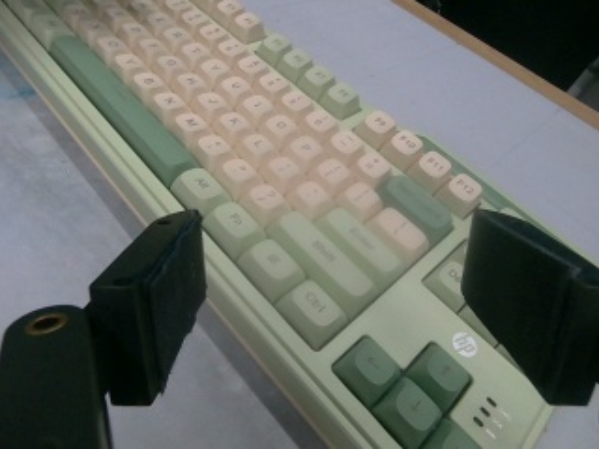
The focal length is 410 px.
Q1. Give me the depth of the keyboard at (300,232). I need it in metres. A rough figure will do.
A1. 0.17 m

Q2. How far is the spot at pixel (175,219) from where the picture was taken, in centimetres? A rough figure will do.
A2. 9 cm

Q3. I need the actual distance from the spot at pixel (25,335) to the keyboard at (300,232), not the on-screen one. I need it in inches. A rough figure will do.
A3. 5 in

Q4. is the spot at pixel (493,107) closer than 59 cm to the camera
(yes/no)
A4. yes

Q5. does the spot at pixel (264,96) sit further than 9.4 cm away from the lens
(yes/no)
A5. yes

